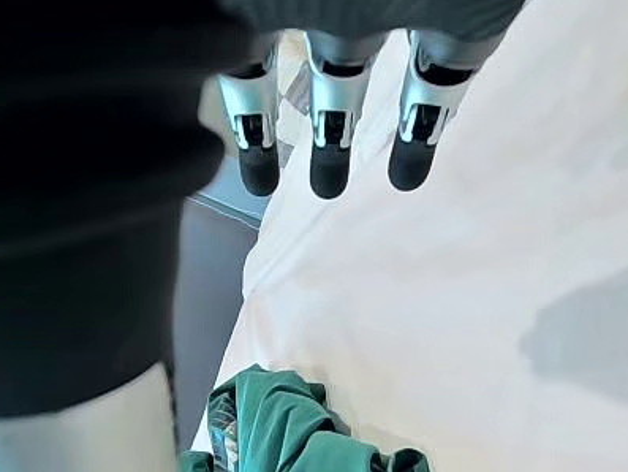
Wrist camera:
Q1. Can you tell how far point (499, 65) is from the camera? Measure in mm.
A1. 340

Q2. Range to point (532, 336)? Measure in mm.
A2. 205

Q3. distance camera point (500, 81)
Measure in mm.
A3. 328

Q4. Please tell me the depth of point (511, 37) as seen from the camera. Measure in mm.
A4. 338

